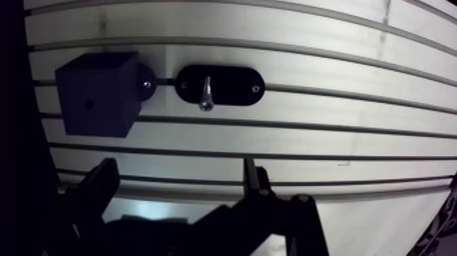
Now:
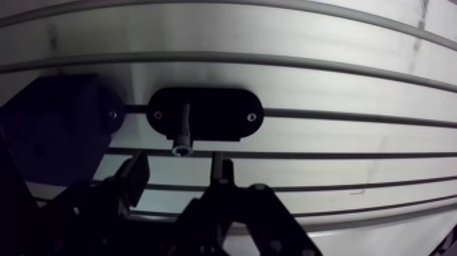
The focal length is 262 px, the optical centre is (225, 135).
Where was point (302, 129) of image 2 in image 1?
[294, 102]
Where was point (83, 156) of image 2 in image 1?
[126, 110]
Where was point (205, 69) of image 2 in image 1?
[221, 51]
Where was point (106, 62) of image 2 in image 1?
[145, 43]
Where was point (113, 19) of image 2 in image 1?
[155, 11]
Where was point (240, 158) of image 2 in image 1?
[245, 126]
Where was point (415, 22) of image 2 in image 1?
[380, 19]
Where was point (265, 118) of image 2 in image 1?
[266, 91]
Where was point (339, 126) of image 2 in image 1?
[323, 100]
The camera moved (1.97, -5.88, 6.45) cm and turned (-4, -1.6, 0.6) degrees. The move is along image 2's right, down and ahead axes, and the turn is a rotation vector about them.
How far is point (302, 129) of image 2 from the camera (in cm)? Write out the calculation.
Same point in image 1: (294, 102)
Lens distortion: small
Without the rotation = (294, 102) rotated by (4, 1.6, -0.6) degrees = (302, 82)
Shift in y = 82 - 129 = -47 px
Pixels from centre = 82 - 135 = -53 px
Depth = (focal length * move down - pixels from centre * move ahead) / shift = (262 * (-5.88) - (-53) * 6.45) / (-47) = (-1540.56 - (-341.85)) / (-47) = -1198.71 / (-47) = 25.5 cm
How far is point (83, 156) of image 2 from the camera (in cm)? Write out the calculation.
Same point in image 1: (126, 110)
Lens distortion: too large to triangulate
Depth ~ 18.6 cm
